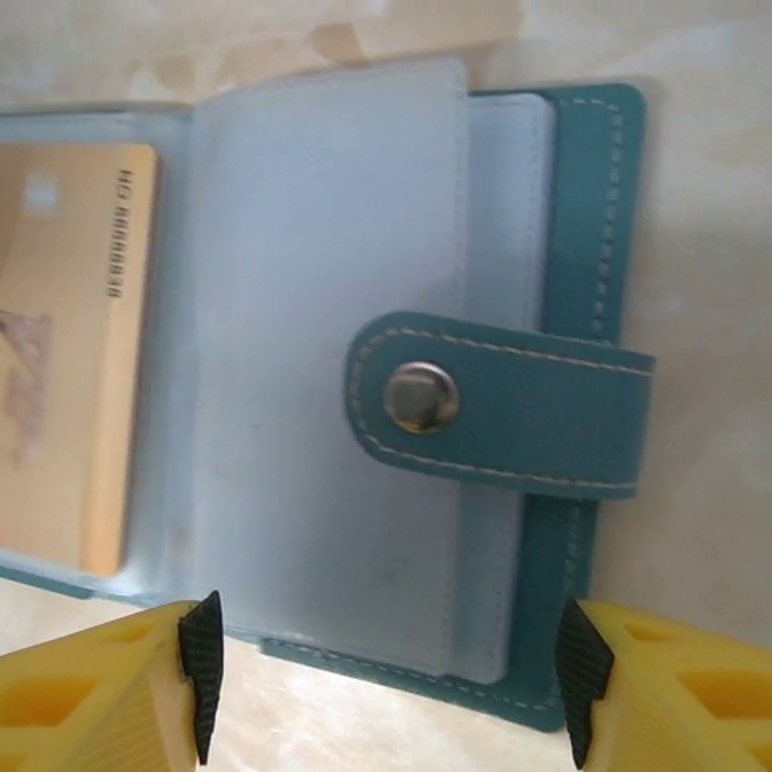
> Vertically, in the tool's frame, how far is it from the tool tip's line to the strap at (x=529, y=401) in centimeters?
3.1 centimeters up.
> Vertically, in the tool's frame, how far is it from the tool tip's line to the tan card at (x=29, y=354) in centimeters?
2.3 centimeters up.
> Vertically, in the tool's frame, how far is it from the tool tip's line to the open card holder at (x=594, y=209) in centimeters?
5.4 centimeters up.
